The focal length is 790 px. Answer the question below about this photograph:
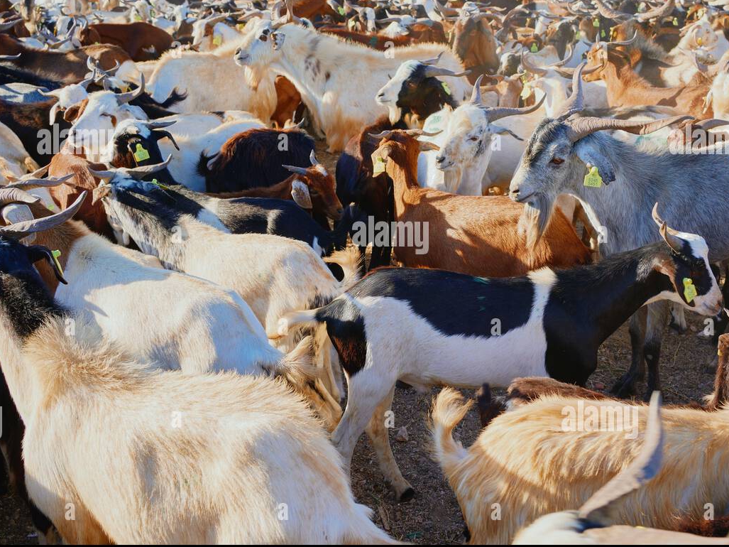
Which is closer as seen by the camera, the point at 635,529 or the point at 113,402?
the point at 635,529

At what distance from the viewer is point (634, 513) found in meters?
2.89

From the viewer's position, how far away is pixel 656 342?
5145 mm

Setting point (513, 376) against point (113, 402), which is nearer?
point (113, 402)

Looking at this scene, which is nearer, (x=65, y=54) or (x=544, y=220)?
(x=544, y=220)

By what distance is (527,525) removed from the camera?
118 inches

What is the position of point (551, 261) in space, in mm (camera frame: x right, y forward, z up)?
(1241, 5196, 83)

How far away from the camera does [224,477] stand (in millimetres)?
2644

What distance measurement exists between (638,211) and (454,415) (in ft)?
9.03

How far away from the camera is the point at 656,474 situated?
6.93ft

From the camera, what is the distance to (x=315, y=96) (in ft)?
31.4

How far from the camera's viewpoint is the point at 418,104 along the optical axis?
8.05 metres

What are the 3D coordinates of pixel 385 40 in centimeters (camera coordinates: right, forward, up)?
(36, 1318, 391)

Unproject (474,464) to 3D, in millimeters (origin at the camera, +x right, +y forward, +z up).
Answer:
(448, 3193, -778)

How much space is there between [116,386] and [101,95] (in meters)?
4.87

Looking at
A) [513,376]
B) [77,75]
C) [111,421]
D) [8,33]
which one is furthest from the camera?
[8,33]

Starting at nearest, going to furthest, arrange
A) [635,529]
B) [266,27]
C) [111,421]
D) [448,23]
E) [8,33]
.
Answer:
1. [635,529]
2. [111,421]
3. [266,27]
4. [8,33]
5. [448,23]

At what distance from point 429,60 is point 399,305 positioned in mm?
6030

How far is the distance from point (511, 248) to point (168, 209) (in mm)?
2318

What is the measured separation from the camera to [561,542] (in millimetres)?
2142

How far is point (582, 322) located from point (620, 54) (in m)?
6.83

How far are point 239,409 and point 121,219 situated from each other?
114 inches

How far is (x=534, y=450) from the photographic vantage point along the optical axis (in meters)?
3.04
